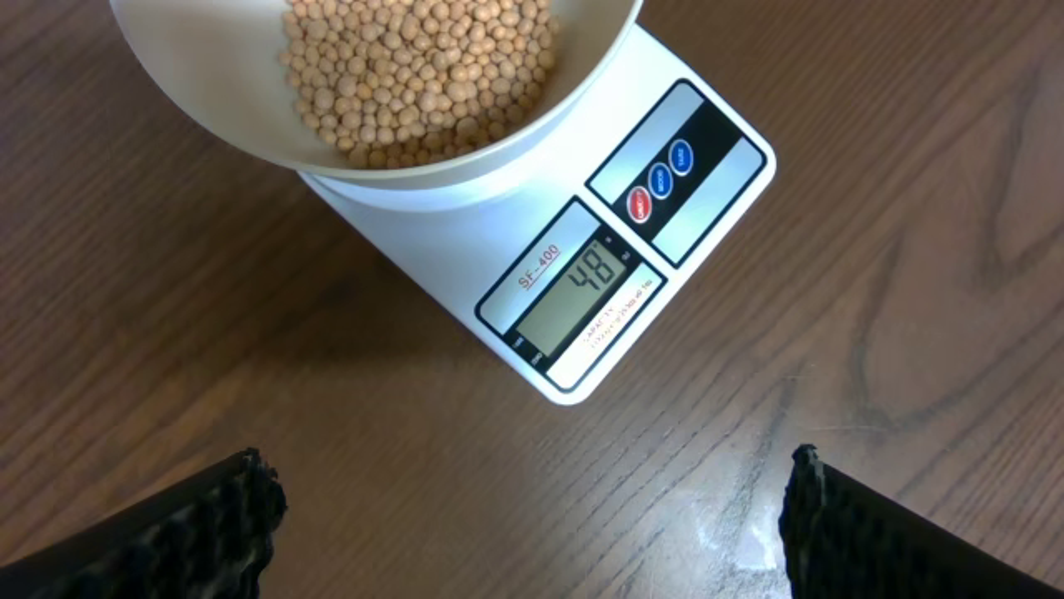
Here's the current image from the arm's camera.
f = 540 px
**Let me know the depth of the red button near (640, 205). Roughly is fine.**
approximately 24 cm

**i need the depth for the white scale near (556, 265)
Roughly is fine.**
approximately 24 cm

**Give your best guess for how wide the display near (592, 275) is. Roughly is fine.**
approximately 2 cm

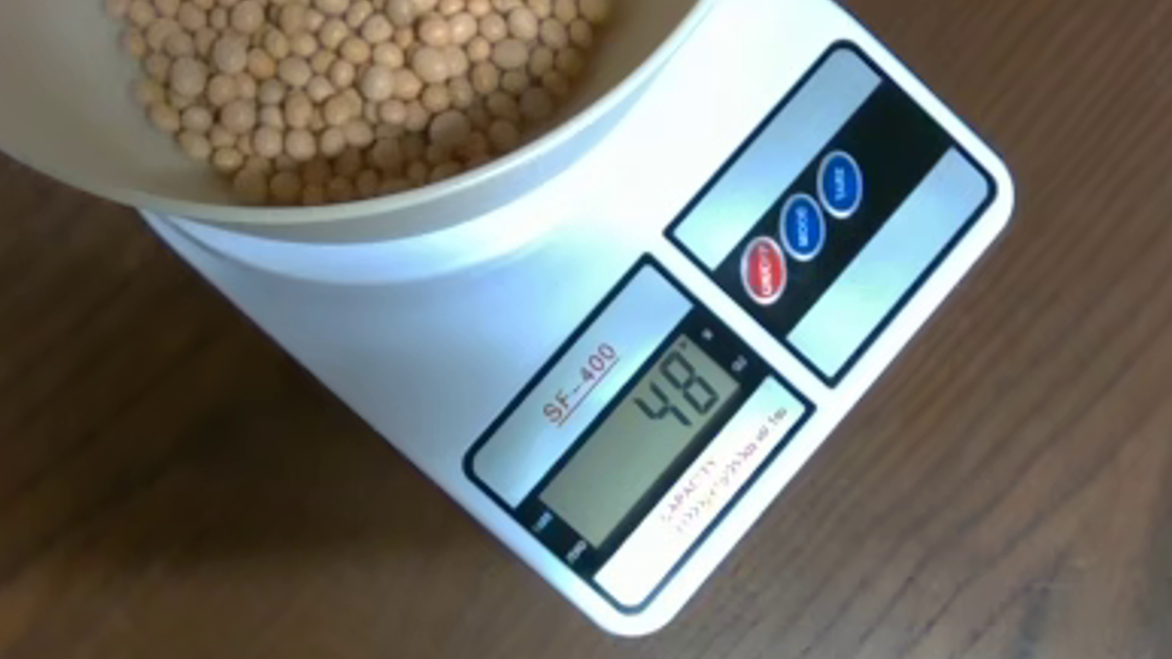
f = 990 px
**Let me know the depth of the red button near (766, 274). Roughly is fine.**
approximately 24 cm

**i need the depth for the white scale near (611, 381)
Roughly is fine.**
approximately 24 cm

